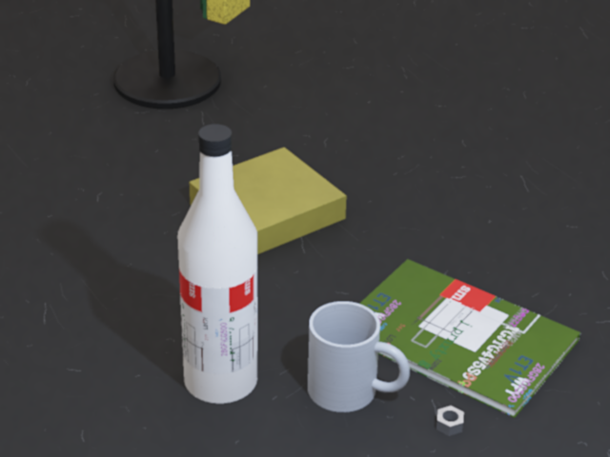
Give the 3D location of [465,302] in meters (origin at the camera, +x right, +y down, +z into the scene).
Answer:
(0.179, 0.082, 1.467)

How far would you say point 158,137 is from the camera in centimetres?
175.4

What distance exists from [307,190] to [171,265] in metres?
0.194

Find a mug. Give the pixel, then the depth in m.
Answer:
[348, 366], 1.301 m

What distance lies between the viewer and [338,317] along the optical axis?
1.351 metres

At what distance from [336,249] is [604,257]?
1.042ft

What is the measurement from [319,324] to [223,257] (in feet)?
0.515

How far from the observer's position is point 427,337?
4.650ft

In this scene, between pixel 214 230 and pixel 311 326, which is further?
pixel 311 326

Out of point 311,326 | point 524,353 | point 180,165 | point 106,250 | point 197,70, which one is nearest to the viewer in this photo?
point 311,326

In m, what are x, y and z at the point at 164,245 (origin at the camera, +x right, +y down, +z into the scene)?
(-0.167, 0.020, 1.561)

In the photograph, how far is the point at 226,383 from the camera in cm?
132.9

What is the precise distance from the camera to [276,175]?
1.622 m

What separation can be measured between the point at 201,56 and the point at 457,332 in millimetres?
682

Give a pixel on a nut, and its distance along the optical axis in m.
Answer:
(450, 426), 1.305 m

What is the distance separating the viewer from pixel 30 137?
5.735ft

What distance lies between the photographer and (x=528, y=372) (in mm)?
1375

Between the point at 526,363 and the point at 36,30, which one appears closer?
the point at 526,363

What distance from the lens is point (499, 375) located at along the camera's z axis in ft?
4.496
